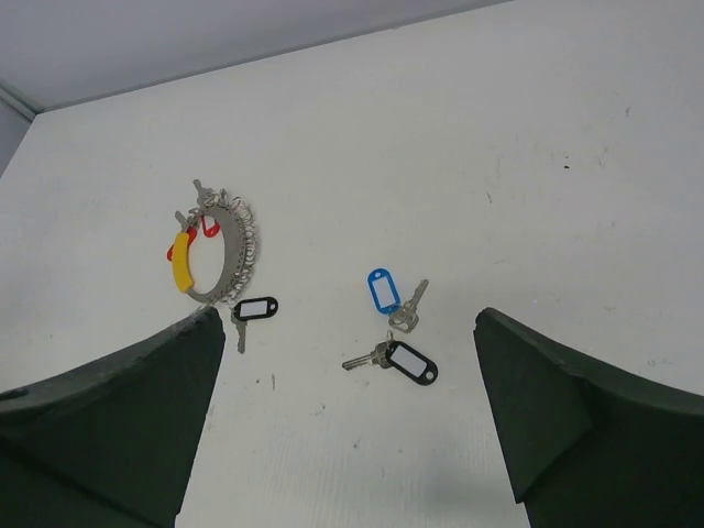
> How far would my fingertips travel in a straight line to get to the blue-tagged key at [382, 290]?
a) 0.25 m b) 0.12 m
a
> Must the end effector translate rightward to align with the black-tagged key at [413, 361]?
a) No b) Yes
b
> What's the along-axis gap between the gripper tips and the black-tagged key at [413, 361]?
a) 0.09 m b) 0.14 m
a
